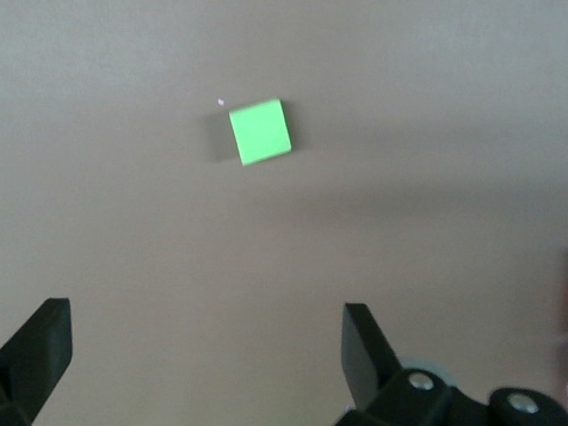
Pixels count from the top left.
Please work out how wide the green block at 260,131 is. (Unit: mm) 60 millimeters
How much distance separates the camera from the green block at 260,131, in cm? 52.7 centimeters
